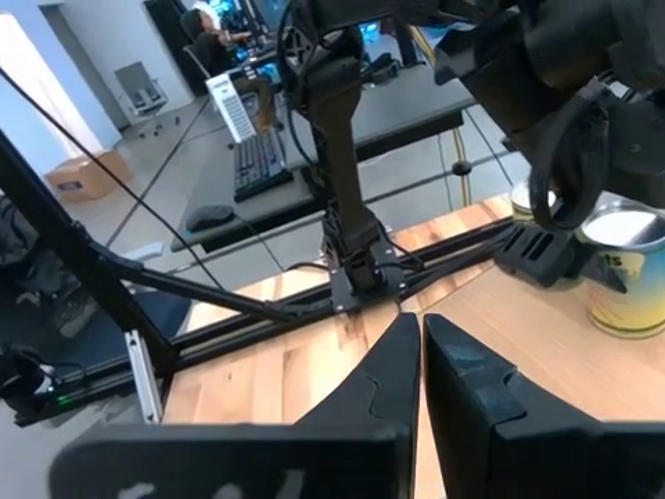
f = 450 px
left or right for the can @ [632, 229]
It's right for the can @ [632, 229].
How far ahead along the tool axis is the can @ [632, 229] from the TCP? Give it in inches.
About 9.1 inches, forward only.
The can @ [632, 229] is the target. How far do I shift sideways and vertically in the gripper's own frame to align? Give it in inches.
Move the gripper 7.2 inches right and 1.9 inches down.
